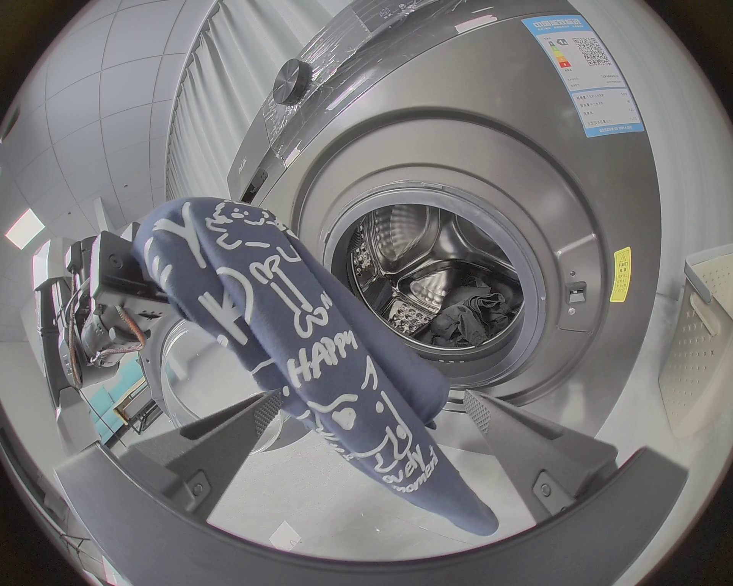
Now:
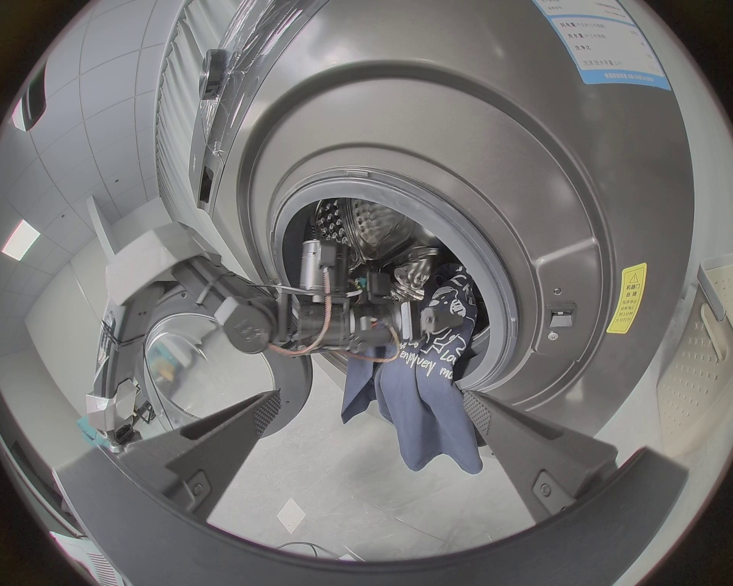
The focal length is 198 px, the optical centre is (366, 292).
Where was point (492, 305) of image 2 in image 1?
[527, 287]
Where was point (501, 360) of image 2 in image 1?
[533, 338]
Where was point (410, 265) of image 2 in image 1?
[427, 279]
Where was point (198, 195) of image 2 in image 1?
[241, 196]
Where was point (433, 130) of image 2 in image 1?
[489, 161]
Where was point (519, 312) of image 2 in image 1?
[546, 291]
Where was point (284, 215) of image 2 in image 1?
[347, 218]
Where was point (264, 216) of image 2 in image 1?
[319, 220]
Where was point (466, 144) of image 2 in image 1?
[511, 172]
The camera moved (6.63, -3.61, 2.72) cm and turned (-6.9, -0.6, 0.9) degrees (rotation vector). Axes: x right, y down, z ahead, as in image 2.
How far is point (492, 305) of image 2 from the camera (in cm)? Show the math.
Same point in image 1: (527, 287)
Lens distortion: too large to triangulate
Estimated depth ≈ 13.2 cm
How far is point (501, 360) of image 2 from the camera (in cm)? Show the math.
Same point in image 1: (533, 338)
Lens distortion: too large to triangulate
Estimated depth ≈ 15.6 cm
